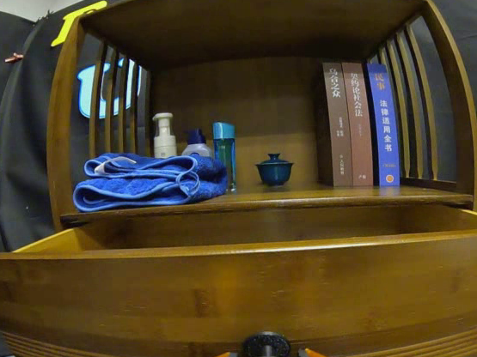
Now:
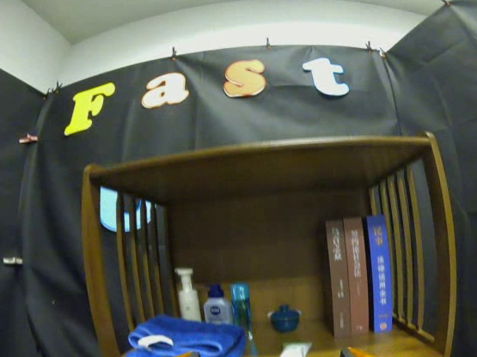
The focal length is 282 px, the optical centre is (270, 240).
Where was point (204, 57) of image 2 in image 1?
out of view
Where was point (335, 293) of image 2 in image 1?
[334, 135]
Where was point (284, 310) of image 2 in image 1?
[274, 159]
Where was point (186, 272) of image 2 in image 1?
[165, 116]
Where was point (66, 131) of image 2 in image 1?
[53, 43]
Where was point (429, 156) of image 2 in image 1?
[429, 13]
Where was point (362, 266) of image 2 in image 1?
[363, 107]
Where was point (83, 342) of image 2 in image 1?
hidden
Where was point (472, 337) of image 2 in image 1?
hidden
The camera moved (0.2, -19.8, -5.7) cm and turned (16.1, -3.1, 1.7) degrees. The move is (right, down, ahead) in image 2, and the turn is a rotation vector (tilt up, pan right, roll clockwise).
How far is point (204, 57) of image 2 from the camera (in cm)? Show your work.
In image 1: out of view, so can't triangulate
Depth ≈ 114.9 cm
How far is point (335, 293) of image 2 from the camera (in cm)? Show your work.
In image 1: (334, 135)
Lens distortion: too large to triangulate
Depth ≈ 52.7 cm
